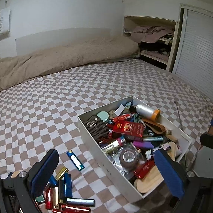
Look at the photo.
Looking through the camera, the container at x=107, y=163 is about 26.0 cm away.
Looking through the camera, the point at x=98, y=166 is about 33.4 cm away.
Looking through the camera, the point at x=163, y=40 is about 100.1 cm away.
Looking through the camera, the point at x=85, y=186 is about 27.4 cm away.
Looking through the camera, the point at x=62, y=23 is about 95.8 cm away.
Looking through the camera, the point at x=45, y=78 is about 85.4 cm away.
